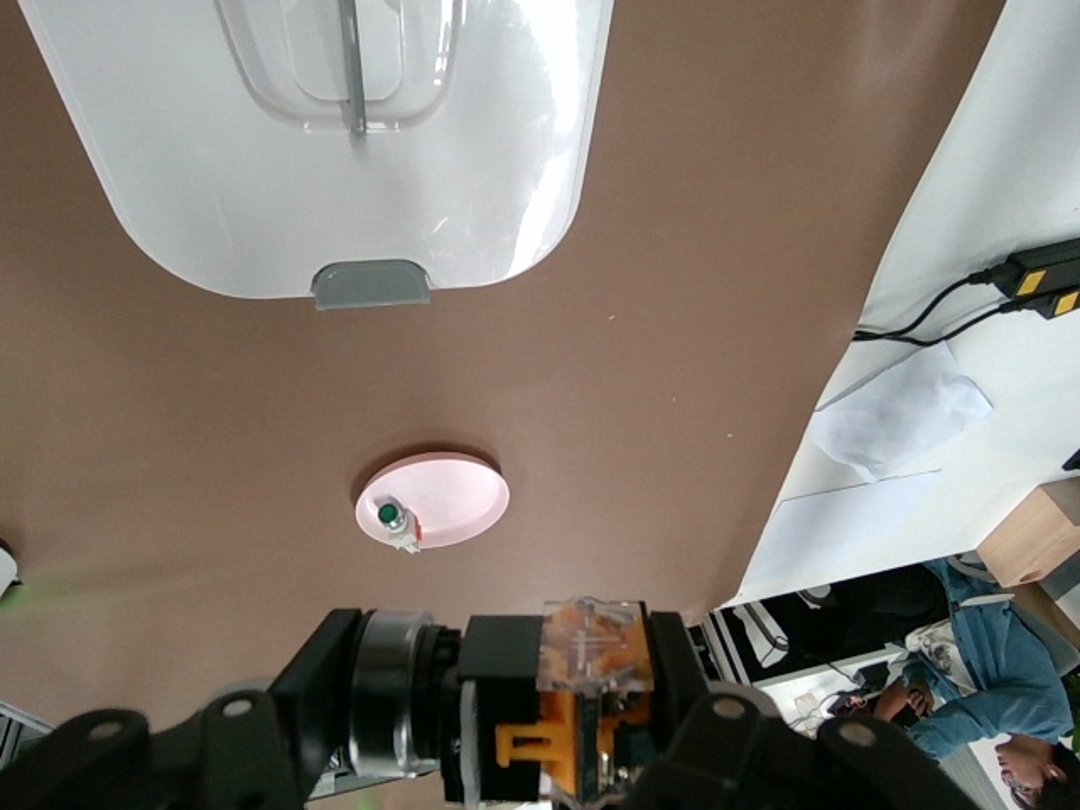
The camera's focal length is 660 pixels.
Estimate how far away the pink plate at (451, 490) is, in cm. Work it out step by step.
Real size ≈ 18.4 cm
Edge pixels: (356, 515), (506, 485)
Apparent size = √((506 - 356)² + (515 - 485)²) = 153 px
Depth = focal length · real size / apparent size = 660 · 18.4 / 153 = 79.4 cm
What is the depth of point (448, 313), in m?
0.600
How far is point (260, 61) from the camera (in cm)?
27.9
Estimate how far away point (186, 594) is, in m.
0.853
